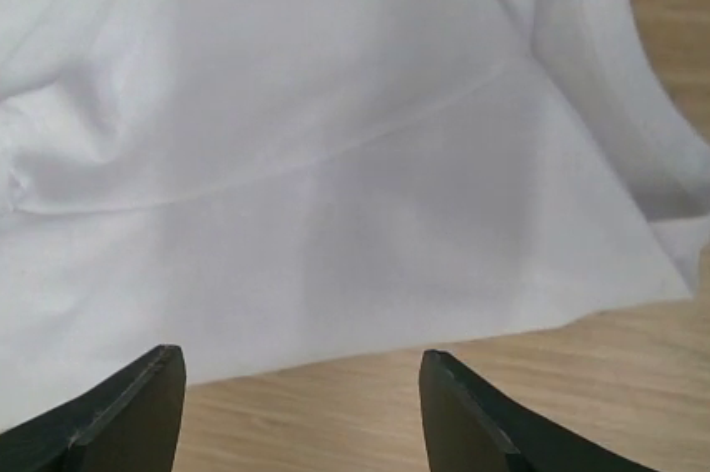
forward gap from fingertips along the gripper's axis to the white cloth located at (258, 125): 0.107 m
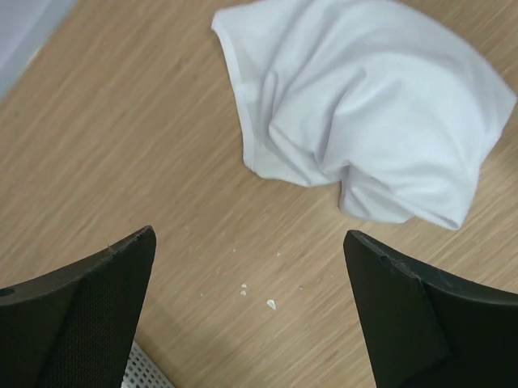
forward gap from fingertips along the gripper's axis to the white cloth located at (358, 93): 0.208 m
